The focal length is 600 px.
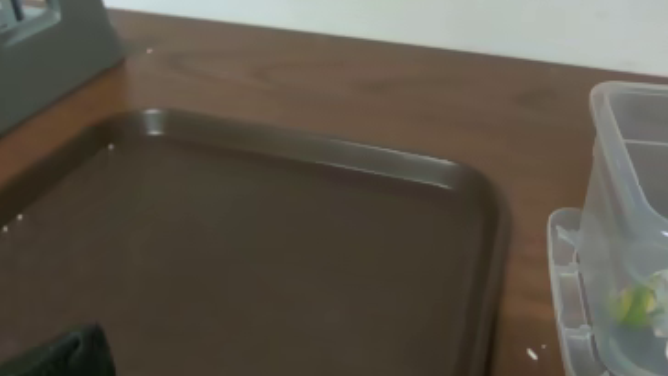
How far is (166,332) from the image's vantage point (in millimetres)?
301

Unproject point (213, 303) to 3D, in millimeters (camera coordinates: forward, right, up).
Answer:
(316, -60, -59)

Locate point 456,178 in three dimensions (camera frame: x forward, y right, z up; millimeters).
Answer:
(393, 82, 6)

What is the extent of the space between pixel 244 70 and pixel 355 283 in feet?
0.941

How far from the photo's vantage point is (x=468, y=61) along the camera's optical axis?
1.848 ft

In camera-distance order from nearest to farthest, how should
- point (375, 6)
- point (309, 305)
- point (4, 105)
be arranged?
point (309, 305)
point (4, 105)
point (375, 6)

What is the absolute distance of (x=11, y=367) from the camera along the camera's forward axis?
0.269 ft

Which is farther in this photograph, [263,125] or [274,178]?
[263,125]

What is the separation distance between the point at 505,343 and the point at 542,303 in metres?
0.036

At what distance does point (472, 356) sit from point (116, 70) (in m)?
0.413

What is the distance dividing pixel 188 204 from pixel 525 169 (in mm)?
230

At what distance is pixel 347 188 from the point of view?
0.397 m

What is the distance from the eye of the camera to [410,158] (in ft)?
1.325

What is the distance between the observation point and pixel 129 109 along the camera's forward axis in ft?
1.607

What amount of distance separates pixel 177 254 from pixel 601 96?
245 millimetres

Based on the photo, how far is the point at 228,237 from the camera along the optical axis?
357mm

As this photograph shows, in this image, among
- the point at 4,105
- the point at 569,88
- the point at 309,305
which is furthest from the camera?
the point at 569,88

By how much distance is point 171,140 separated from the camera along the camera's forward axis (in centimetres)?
44.5

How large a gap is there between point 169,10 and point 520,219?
46.3 centimetres

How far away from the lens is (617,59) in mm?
540

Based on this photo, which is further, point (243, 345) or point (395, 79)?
point (395, 79)

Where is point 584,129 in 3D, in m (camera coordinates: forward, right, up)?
(0.458, 0.201, 0.047)

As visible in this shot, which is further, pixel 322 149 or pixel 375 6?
pixel 375 6
